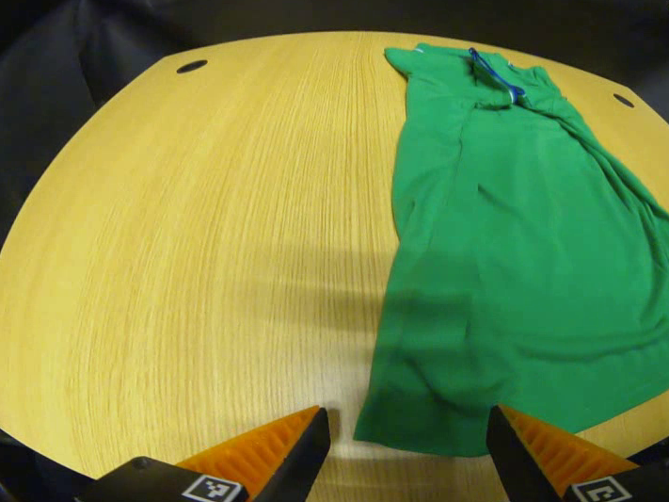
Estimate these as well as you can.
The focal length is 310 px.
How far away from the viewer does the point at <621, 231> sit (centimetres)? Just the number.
17.1
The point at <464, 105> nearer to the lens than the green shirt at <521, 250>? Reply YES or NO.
NO
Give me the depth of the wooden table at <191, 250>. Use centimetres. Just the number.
20.0
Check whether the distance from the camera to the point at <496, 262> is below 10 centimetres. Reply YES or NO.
NO
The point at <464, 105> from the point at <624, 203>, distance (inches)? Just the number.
7.9
